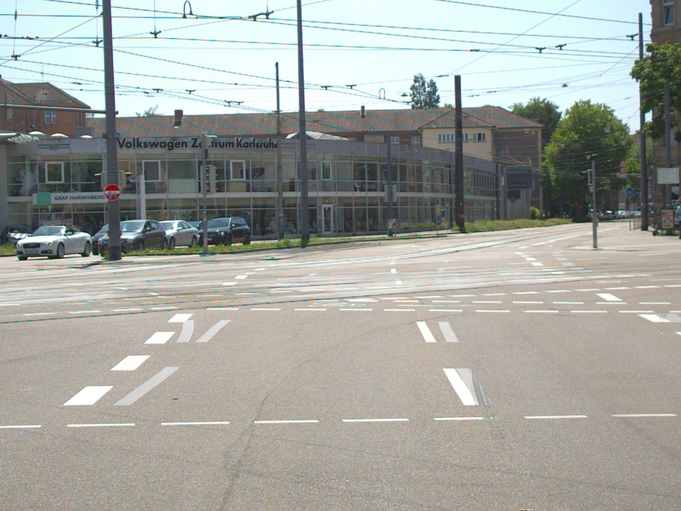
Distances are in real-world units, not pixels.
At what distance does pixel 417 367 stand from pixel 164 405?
3792 mm

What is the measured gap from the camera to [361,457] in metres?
10.1

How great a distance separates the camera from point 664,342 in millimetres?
18803

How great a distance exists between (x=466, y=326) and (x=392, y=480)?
11850 mm

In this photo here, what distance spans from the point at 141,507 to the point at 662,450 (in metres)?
3.97

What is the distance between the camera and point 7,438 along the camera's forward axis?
1105cm

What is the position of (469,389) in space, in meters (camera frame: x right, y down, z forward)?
(1.18, 1.22, 14.16)

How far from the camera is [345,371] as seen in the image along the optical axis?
15.5 m

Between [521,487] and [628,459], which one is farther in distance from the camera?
[628,459]

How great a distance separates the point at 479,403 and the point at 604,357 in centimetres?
457

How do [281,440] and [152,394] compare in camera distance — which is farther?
[152,394]

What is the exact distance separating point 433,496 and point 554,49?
1230 inches

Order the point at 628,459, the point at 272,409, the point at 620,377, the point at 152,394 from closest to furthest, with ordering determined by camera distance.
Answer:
the point at 628,459 < the point at 272,409 < the point at 152,394 < the point at 620,377

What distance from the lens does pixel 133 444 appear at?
10.6 m

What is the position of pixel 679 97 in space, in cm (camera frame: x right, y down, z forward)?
(1646, -762, 7523)

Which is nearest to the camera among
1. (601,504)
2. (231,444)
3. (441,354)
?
(601,504)

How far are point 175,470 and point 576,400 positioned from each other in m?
4.89

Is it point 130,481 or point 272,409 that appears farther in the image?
point 272,409

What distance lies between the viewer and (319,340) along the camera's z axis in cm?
1905

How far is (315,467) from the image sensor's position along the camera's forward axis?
9780 millimetres

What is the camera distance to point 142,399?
13.6 m

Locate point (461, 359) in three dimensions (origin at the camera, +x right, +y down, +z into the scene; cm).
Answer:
(132, 112, 1686)

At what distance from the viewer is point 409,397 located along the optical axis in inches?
523
